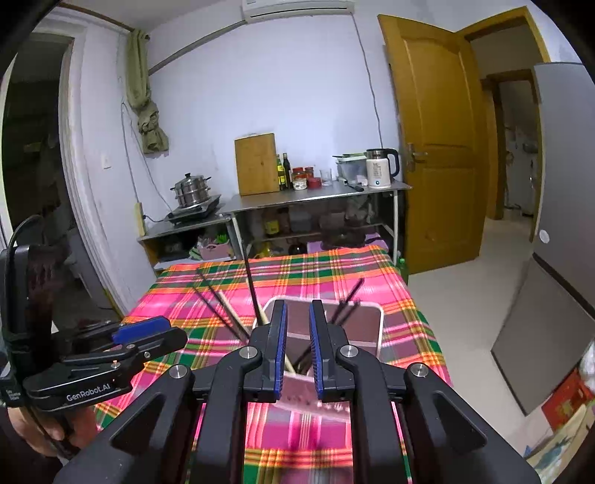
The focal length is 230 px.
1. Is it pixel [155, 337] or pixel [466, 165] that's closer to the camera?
Pixel [155, 337].
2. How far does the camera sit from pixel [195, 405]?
0.06 m.
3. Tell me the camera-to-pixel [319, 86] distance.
1.37 m.
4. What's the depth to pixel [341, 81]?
1.34 m.
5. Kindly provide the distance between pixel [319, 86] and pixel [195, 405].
1.83 m.
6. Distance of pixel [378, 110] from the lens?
1.43 m.
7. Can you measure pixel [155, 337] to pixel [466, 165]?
1.90 m.
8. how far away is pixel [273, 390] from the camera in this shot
0.06 m.
